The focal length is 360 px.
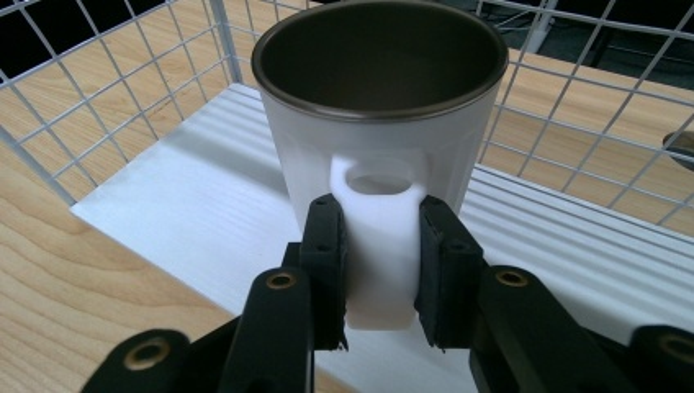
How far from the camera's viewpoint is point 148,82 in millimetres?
327

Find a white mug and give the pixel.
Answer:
(378, 123)

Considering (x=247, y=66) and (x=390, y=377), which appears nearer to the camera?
(x=390, y=377)

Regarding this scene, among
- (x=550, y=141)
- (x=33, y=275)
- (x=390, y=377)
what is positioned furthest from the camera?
(x=550, y=141)

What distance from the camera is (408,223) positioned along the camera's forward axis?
8.5 centimetres

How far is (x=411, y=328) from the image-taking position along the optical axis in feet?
0.54

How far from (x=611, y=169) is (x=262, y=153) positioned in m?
0.24

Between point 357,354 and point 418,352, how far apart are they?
27mm

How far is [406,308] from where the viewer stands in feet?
0.29

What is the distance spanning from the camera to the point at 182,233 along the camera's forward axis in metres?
0.20

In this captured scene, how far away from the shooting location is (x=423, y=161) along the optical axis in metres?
0.09

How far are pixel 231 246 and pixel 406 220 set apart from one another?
13.6 cm

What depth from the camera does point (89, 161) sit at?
261mm

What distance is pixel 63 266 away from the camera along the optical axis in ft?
0.68

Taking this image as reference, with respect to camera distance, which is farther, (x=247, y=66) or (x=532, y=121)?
(x=247, y=66)

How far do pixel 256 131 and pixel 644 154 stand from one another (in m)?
0.28

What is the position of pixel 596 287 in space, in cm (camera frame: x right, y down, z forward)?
(12.4, 4.5, 17.5)

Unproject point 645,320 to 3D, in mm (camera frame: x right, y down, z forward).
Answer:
(139, 58, 165)
